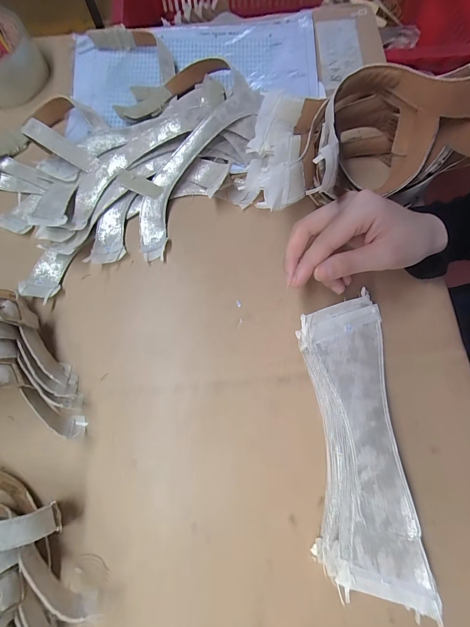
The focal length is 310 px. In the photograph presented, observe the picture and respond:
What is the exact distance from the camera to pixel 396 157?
0.294 m

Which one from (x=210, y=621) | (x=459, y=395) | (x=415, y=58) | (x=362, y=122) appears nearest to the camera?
(x=210, y=621)

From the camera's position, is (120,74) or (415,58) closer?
(120,74)

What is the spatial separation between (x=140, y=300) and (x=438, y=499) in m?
0.328

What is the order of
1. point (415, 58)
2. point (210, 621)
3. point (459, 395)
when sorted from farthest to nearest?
point (415, 58) → point (459, 395) → point (210, 621)

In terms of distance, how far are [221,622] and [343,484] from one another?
15.0cm

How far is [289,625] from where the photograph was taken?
0.820 ft

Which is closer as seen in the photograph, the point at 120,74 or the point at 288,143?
the point at 288,143

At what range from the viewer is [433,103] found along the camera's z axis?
0.830 feet

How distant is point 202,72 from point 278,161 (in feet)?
0.591

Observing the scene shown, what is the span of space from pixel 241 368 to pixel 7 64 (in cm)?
42.2

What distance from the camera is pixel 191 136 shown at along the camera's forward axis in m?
0.320

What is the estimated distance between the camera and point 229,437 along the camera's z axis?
0.931ft

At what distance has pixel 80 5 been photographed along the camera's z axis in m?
1.384

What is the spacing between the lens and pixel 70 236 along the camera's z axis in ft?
1.049

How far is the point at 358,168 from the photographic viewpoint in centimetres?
35.6

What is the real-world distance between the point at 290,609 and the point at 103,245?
0.367m

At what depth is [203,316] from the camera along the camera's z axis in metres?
0.314

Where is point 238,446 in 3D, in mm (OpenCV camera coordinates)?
(3, 120, 282)

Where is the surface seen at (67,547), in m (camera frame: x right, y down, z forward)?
(-0.142, 0.199, 0.265)

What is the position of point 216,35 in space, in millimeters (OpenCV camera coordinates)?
(-24, -349, 393)

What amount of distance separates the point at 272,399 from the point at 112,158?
0.296 meters
